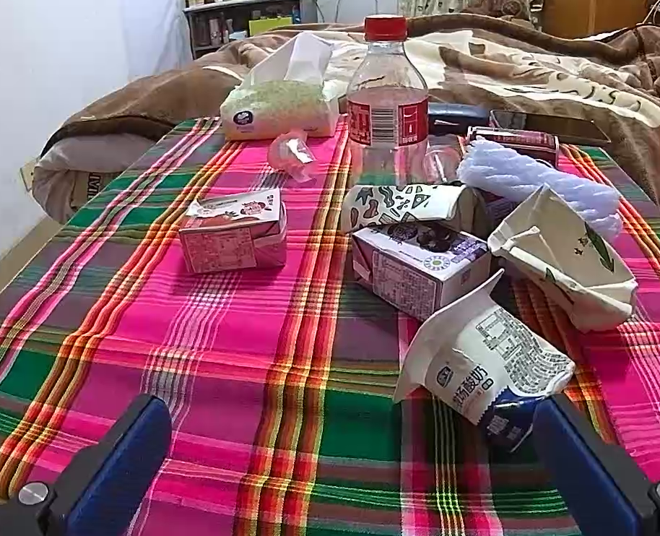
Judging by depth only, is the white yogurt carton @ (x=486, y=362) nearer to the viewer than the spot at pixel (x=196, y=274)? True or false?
True
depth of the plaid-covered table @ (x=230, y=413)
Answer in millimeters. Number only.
204
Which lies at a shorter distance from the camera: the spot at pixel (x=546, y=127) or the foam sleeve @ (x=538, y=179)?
foam sleeve @ (x=538, y=179)
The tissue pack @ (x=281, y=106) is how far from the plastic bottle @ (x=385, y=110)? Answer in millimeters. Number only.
244
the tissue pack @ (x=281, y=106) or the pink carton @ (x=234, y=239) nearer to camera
pink carton
